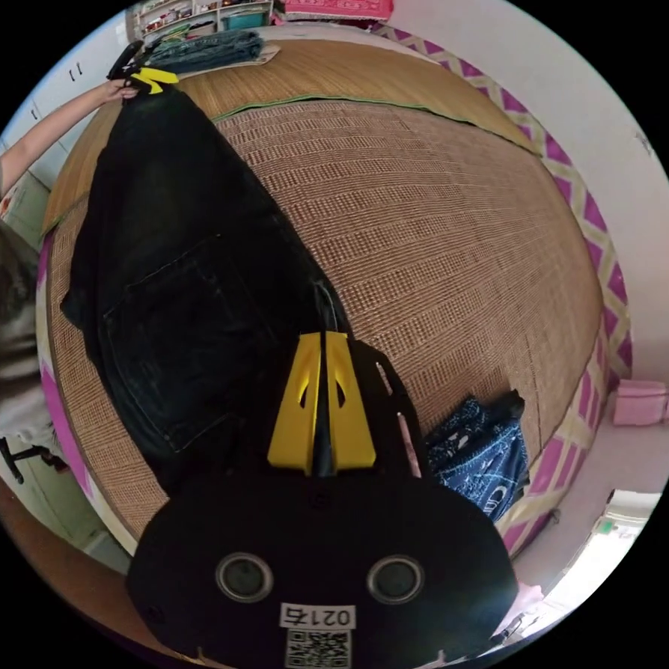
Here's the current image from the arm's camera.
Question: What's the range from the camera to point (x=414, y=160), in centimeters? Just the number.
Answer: 38.6

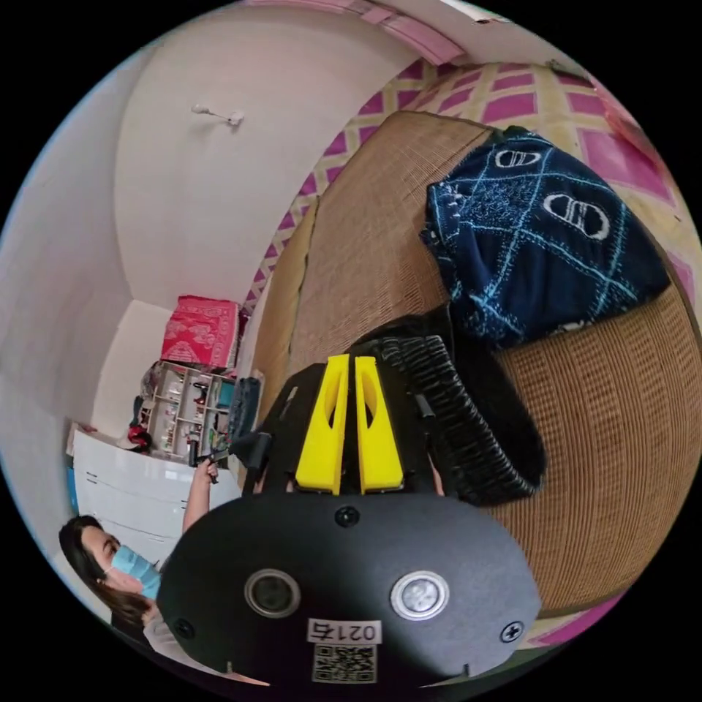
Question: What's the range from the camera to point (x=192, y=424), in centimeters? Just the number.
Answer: 258.8

